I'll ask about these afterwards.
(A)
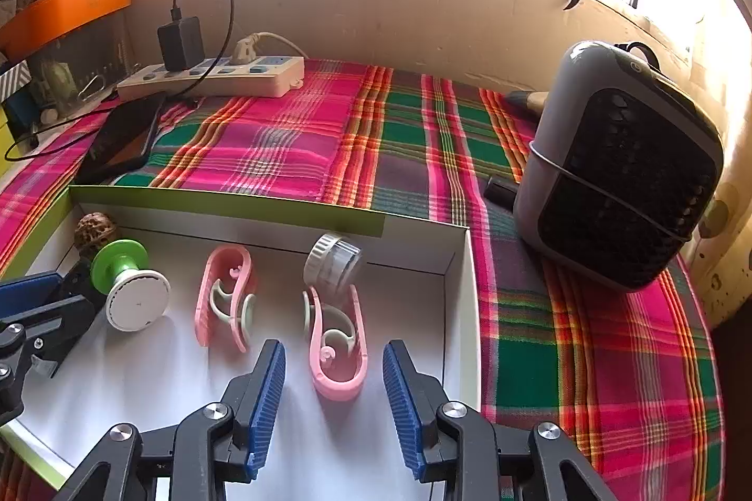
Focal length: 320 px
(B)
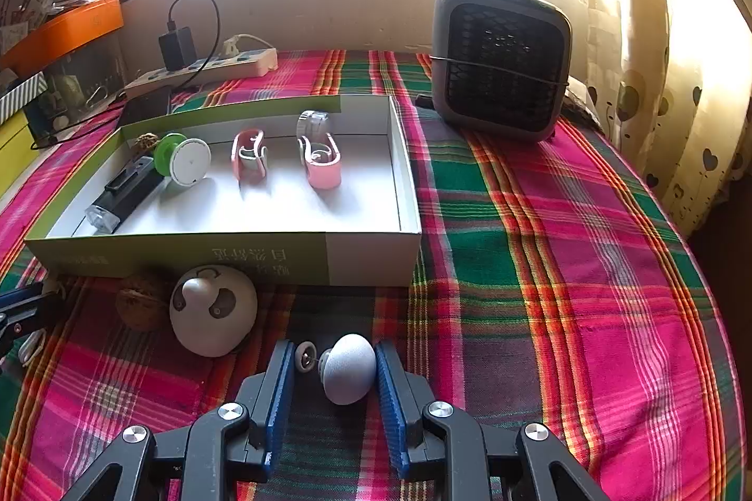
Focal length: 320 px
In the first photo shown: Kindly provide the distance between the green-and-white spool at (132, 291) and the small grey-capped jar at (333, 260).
Straight line: 8.8 centimetres.

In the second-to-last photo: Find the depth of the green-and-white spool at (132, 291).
Estimated at 12.0 centimetres.

